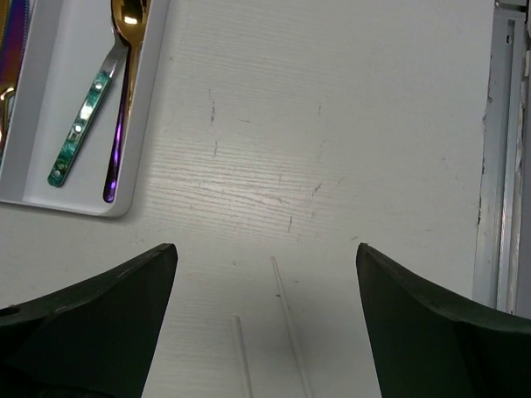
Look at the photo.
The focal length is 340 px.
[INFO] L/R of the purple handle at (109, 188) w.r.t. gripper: left
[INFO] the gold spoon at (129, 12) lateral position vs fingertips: left: 13.6 cm
